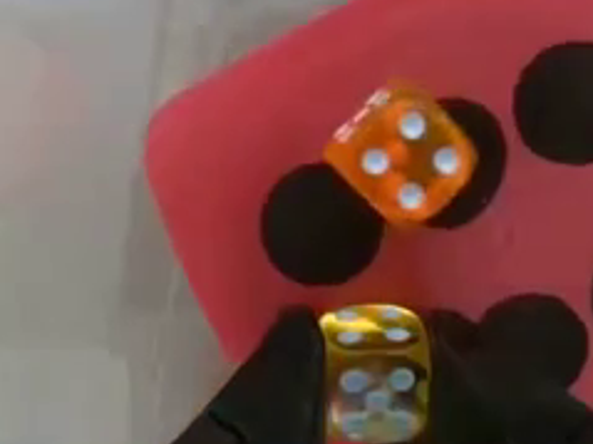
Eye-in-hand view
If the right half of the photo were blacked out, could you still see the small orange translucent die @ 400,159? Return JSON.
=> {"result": "no"}
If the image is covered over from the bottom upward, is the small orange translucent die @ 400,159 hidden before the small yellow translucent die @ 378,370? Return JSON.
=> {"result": "no"}
